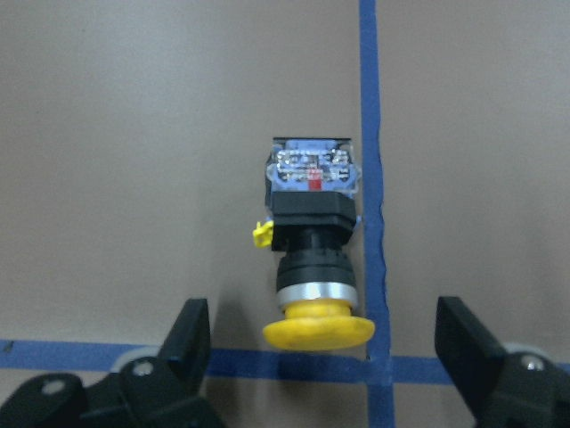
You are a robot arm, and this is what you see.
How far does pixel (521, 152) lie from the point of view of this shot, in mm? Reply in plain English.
Pixel (521, 152) lies at roughly 207 mm from the camera.

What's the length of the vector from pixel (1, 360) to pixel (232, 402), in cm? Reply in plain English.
The estimated distance from pixel (232, 402) to pixel (1, 360) is 9 cm.

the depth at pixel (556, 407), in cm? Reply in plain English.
In this image, the depth of pixel (556, 407) is roughly 9 cm.

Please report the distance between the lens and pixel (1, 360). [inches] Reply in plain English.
In camera coordinates, pixel (1, 360) has a depth of 6 in.

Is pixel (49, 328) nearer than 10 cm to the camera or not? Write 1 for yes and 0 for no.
0

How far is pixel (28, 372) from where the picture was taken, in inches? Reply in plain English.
The z-distance from the camera to pixel (28, 372) is 6 in.

